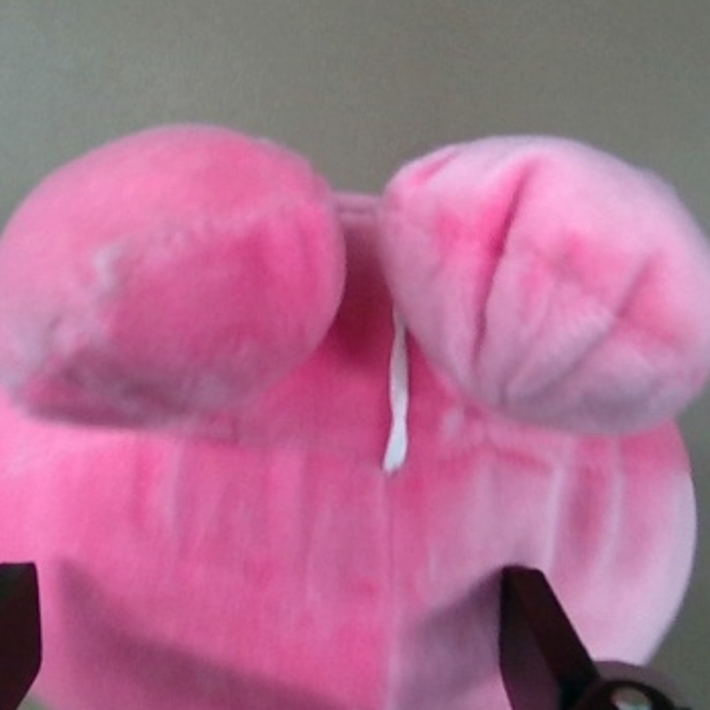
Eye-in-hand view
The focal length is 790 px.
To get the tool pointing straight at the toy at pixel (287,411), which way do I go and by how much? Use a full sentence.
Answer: Pointing the fingers straight at the toy at pixel (287,411) calls for a shift of 0.3cm right and 4.2cm up.
